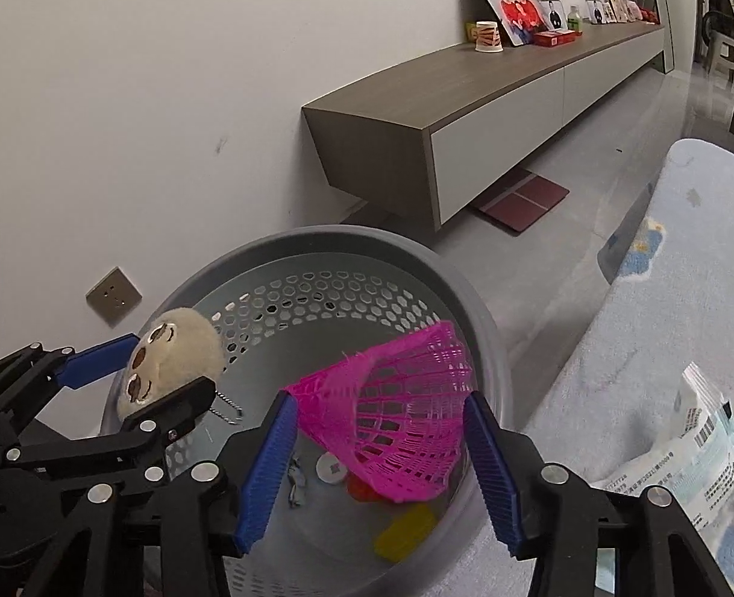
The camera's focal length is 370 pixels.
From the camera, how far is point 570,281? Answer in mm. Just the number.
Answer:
737
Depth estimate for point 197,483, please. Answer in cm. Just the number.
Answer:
6.8
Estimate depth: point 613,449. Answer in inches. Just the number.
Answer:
5.6
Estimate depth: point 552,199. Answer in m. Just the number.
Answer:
0.897
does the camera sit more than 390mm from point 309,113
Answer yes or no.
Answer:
yes
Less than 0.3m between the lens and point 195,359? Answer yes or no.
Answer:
yes
